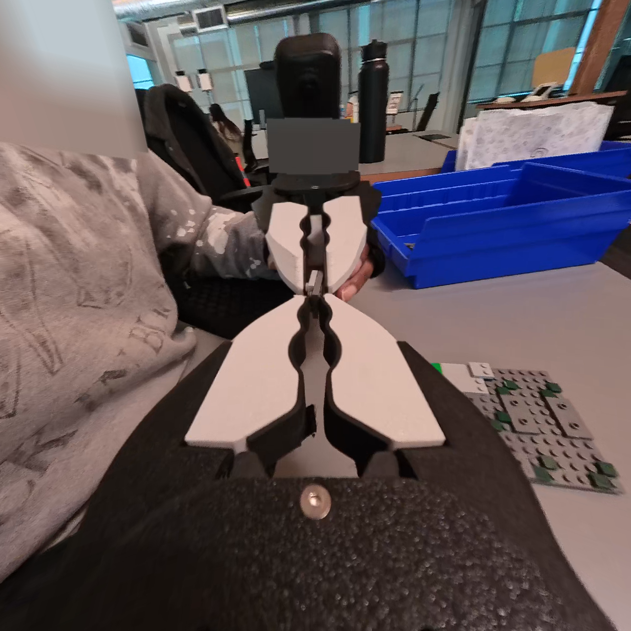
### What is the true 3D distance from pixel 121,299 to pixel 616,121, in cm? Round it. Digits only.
454

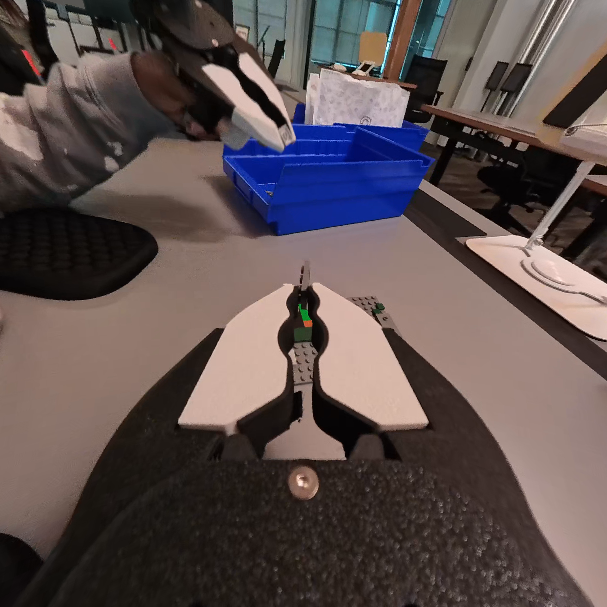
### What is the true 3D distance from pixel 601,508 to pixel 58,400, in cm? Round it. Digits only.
39

